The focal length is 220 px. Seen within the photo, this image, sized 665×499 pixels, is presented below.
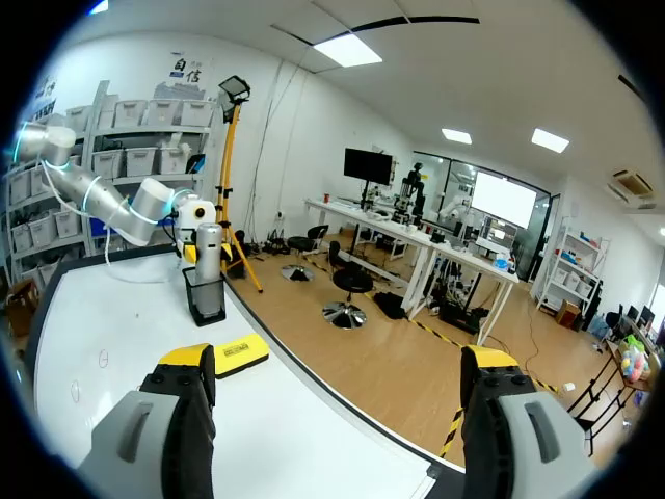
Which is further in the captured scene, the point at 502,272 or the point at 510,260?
the point at 510,260

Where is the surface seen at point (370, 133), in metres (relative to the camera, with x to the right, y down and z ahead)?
(0.642, -2.406, 3.867)

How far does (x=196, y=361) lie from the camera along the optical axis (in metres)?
0.081

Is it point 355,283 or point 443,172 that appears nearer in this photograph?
point 355,283

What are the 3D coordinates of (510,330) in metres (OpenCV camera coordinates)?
(2.102, 0.921, 1.937)

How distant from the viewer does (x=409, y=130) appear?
173.57 inches

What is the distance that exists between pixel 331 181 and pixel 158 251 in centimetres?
326.4

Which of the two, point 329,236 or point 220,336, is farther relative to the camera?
point 329,236

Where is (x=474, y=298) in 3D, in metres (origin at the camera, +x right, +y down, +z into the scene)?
(1.958, 0.639, 2.671)

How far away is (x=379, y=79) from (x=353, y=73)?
0.394 m

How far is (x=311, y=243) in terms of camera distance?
84.72 inches

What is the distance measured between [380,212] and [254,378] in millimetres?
2053

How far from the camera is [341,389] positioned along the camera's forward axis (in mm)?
1111

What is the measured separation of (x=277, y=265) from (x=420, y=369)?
1841mm

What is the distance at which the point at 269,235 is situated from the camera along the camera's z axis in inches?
116.81

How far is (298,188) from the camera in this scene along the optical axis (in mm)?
3092

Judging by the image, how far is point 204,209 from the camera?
39.9 cm

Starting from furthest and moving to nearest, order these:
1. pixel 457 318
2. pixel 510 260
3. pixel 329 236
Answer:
1. pixel 329 236
2. pixel 457 318
3. pixel 510 260

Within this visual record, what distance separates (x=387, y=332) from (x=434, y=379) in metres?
0.585

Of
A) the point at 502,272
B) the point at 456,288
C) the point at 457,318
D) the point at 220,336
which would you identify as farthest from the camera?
the point at 456,288

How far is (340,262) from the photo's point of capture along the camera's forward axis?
2603 millimetres

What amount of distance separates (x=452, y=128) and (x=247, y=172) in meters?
3.824

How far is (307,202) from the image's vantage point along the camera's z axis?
2579 mm
